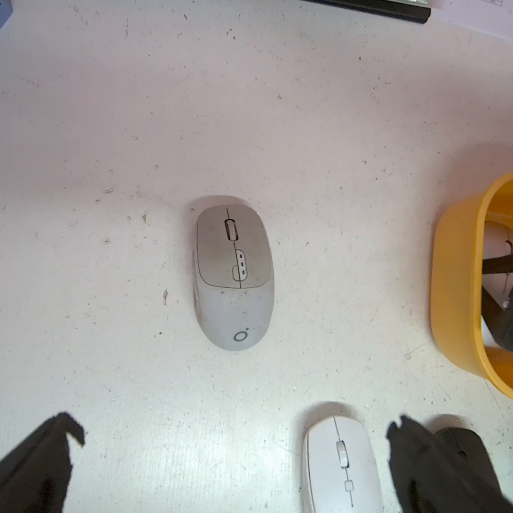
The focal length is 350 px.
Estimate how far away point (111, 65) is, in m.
0.295
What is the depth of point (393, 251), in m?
0.312
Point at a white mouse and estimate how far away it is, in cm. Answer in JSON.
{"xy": [233, 257], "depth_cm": 25.9}
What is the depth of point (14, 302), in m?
0.266
